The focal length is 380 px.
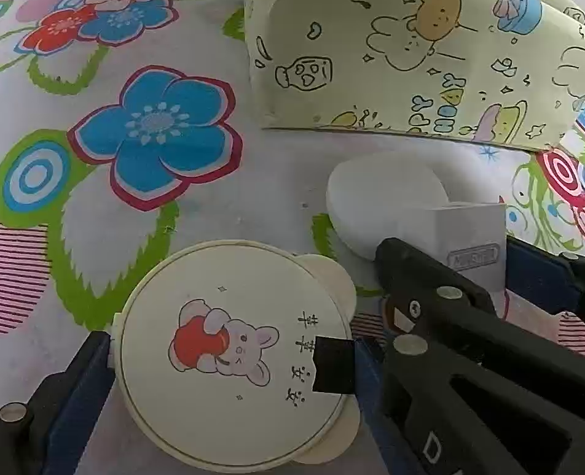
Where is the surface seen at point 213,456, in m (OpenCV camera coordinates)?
(-0.020, 0.062, 0.092)

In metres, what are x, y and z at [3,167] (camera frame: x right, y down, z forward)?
(-0.143, -0.036, 0.146)

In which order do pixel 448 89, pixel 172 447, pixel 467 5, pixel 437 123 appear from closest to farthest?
1. pixel 172 447
2. pixel 467 5
3. pixel 448 89
4. pixel 437 123

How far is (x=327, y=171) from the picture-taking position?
0.17 metres

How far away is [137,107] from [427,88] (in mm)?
144

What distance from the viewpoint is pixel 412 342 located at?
0.255ft

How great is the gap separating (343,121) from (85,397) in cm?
15.5

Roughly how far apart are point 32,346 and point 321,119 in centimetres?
15.8

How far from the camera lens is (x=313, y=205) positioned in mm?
162

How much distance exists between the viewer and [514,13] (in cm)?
11.5

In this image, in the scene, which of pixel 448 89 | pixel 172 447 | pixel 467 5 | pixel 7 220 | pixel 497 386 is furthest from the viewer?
pixel 448 89

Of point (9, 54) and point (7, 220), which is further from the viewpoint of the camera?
point (9, 54)

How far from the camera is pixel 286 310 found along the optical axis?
117 mm

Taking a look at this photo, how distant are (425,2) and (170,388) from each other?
0.15 metres

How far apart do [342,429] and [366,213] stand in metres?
0.08

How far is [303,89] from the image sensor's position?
5.99 inches

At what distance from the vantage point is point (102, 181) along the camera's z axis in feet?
0.50

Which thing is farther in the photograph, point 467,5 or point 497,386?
point 467,5

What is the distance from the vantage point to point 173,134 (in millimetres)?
168

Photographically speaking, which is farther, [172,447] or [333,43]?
[333,43]

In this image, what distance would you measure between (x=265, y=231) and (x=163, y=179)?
0.05 metres

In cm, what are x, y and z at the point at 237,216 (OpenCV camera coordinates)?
(-2.2, -0.9, 15.4)

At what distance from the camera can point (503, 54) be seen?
0.444 feet
